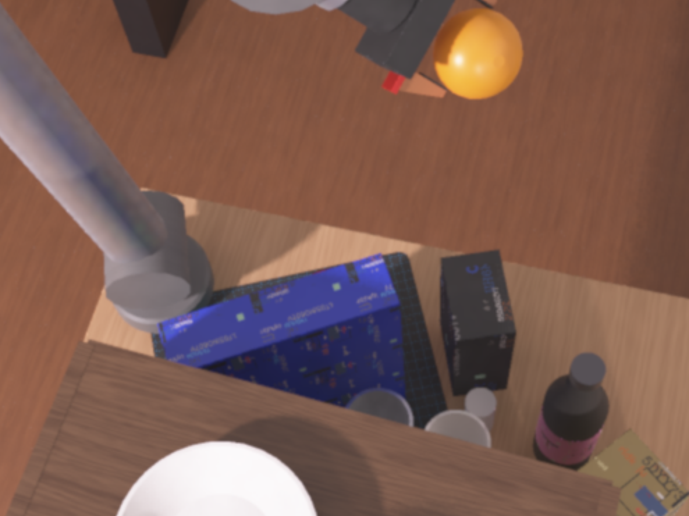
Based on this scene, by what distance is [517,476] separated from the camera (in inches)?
33.22

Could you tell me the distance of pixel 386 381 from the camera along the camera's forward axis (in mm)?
1168

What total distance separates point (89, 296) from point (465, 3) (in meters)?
1.039

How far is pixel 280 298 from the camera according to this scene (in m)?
1.019

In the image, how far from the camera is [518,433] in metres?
1.245

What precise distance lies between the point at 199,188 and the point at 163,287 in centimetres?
125.4

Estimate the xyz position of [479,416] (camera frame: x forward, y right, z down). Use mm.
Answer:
(1188, 135, 158)

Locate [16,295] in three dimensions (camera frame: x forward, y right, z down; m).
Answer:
(2.391, -0.664, 0.076)

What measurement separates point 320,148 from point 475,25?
1529mm

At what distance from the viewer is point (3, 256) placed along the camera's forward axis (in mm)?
2432

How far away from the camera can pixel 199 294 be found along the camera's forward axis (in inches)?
51.21

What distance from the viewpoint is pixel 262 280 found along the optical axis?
1.342 meters

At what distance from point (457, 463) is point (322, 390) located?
302 mm

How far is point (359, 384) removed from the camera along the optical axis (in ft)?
3.780

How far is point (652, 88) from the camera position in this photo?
250.5cm

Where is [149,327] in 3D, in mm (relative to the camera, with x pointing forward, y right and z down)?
(1302, -214, 76)
